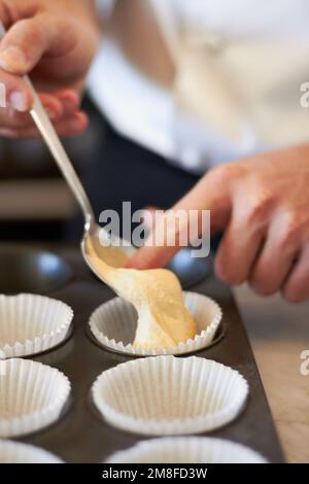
So how far away from us is the paper cupcake liner at column 186, row 451 in this picture in m?
Roughly 0.483 m.
Which is closest to the camera between the point at column 224, row 377 and the point at column 220, row 2?
The point at column 224, row 377.
In this picture, how far from the camera is the point at column 9, row 97 in m?
Roughly 0.621 m.
